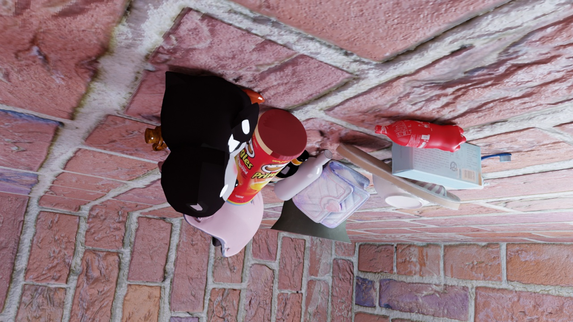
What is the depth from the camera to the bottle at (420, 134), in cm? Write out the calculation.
Edge pixels: (374, 129), (466, 140)
Real span parallel to the image plane ≈ 14.5 cm
Span in pixels = √((466 − 374)² + (140 − 129)²) = 93 px
Focal length ≈ 410 px
Depth = focal length × real span / span in pixels = 410 × 14.5 / 93 = 63.9 cm
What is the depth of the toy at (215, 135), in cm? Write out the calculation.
Edge pixels: (210, 75), (210, 216)
Real span parallel to the image plane ≈ 19.1 cm
Span in pixels = 216 − 75 = 141 px
Depth = focal length × real span / span in pixels = 410 × 19.1 / 141 = 55.5 cm
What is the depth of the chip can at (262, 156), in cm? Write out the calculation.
Edge pixels: (291, 113), (239, 204)
Real span parallel to the image plane ≈ 18.3 cm
Span in pixels = √((291 − 239)² + (204 − 113)²) = 105 px
Depth = focal length × real span / span in pixels = 410 × 18.3 / 105 = 71.5 cm
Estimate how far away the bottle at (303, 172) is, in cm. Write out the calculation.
Edge pixels: (276, 196), (332, 154)
Real span parallel to the image plane ≈ 15.5 cm
Span in pixels = √((332 − 276)² + (196 − 154)²) = 70 px
Depth = focal length × real span / span in pixels = 410 × 15.5 / 70 = 90.8 cm
